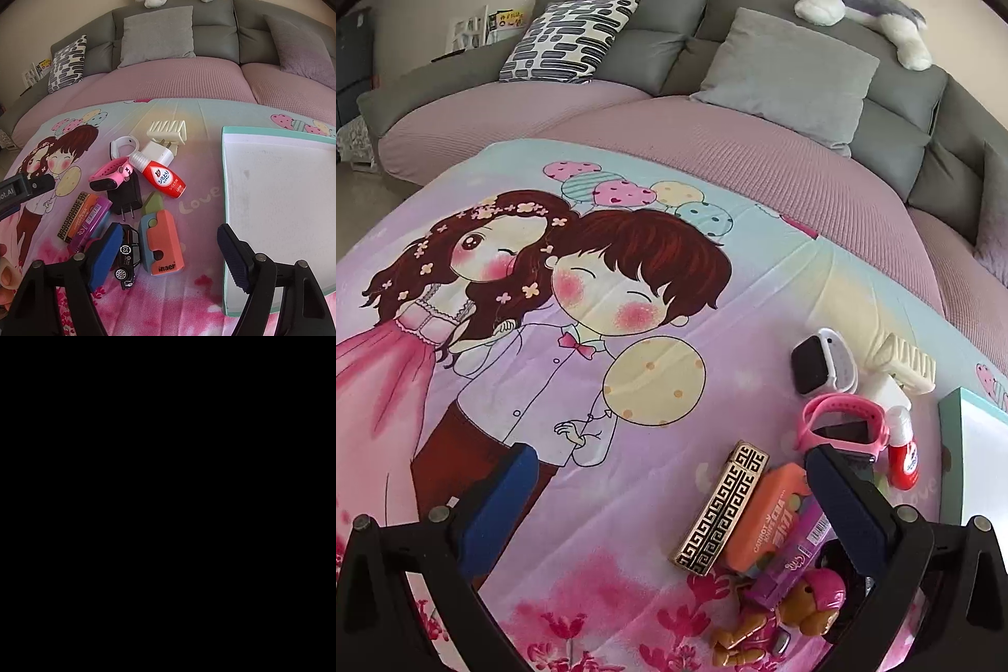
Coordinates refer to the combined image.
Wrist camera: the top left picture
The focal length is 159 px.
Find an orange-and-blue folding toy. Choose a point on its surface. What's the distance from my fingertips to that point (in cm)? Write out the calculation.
Where the fingertips would meet: pixel (169, 226), depth ≈ 12.9 cm
Orange-and-blue folding toy: pixel (160, 246), depth ≈ 15.0 cm
Forward = object depth − fingertip depth = 15.0 − 12.9 = 2.1 cm
Right of the fingertips ≈ -0.9 cm
Down from the fingertips ≈ 2.7 cm
Distance = √(forward² + right² + down²) = √(2.1² + (-0.9)² + 2.7²) = 3.5 cm
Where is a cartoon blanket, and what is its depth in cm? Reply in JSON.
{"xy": [191, 297], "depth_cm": 12.8}
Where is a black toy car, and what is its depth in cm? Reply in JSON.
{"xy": [127, 255], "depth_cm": 14.2}
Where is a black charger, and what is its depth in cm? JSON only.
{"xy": [125, 192], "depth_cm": 18.7}
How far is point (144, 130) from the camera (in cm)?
27.8
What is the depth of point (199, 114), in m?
0.283
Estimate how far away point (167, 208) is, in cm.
19.2
